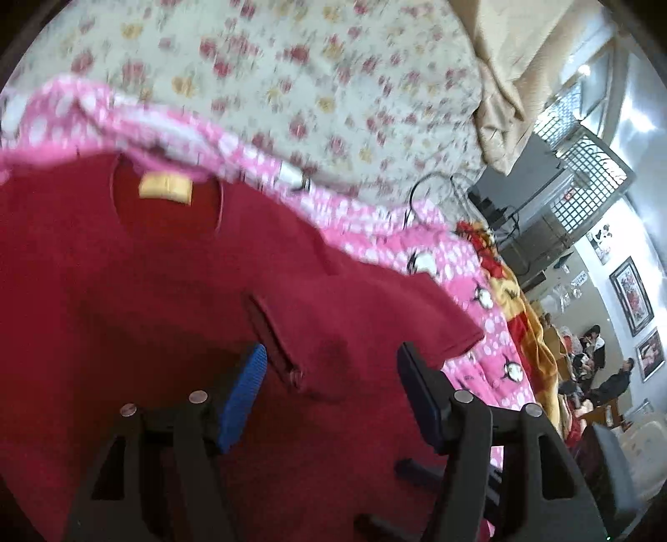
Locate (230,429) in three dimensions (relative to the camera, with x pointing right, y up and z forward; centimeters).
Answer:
(-3.7, -5.3, 7.4)

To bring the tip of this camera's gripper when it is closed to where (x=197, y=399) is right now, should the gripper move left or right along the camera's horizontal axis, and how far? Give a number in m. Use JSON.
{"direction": "left", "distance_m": 0.050}

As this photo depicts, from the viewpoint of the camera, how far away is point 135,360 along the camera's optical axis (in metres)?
0.091

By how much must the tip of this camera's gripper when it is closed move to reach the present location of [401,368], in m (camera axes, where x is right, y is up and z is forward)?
(0.030, -0.005, -0.024)

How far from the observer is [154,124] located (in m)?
0.133

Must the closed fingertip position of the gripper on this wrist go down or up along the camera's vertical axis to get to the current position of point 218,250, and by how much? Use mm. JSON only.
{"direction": "up", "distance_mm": 56}

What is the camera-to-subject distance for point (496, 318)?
352 mm

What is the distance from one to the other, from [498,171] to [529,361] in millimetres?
565

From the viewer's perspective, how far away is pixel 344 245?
0.325m

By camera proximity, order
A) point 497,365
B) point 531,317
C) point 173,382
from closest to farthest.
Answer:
point 173,382 → point 497,365 → point 531,317

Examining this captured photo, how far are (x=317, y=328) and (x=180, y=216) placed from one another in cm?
13.4

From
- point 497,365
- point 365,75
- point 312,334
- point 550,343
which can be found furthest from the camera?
point 550,343

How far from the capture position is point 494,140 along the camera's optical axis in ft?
1.750

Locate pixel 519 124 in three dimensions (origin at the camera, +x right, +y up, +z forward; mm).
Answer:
(578, 484, 527)

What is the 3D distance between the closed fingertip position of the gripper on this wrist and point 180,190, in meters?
0.169

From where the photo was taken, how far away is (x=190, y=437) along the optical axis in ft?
0.200

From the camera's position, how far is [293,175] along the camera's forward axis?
0.845 ft

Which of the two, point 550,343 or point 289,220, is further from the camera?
point 550,343

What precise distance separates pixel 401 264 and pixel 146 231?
32.5 cm

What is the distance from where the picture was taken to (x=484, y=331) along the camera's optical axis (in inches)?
13.63

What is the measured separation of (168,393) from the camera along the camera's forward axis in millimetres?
93

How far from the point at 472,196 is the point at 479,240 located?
0.344 metres

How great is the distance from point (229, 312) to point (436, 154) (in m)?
0.486

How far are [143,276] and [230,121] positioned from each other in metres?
0.163

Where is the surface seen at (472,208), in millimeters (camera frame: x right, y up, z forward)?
(450, 230, 722)

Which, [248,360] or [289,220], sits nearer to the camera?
[248,360]

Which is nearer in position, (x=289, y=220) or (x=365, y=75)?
(x=289, y=220)
